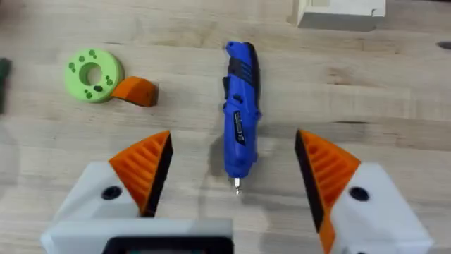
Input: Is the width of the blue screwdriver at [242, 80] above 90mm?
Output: Nope.
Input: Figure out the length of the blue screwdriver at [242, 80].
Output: 200mm.
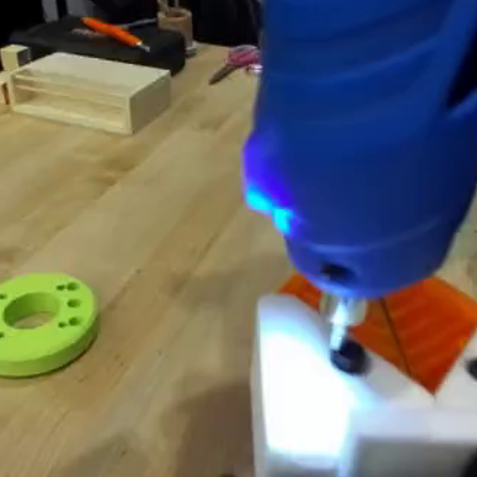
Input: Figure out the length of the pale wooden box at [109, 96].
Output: 208mm.
